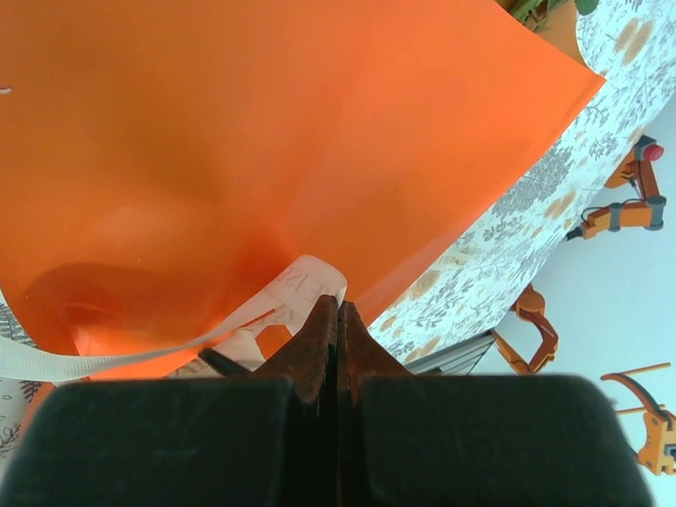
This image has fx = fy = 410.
As the crow flies, the spot at pixel (27, 346) to the ribbon located at (304, 283) is 12 centimeters.
The spot at pixel (486, 101) and the spot at pixel (96, 313) are 22 centimeters apart.
Seen from the camera, the spot at pixel (236, 37) lies at a depth of 15 centimeters.
A straight line from the spot at pixel (157, 117) to the spot at pixel (236, 37) would be 4 centimeters long.
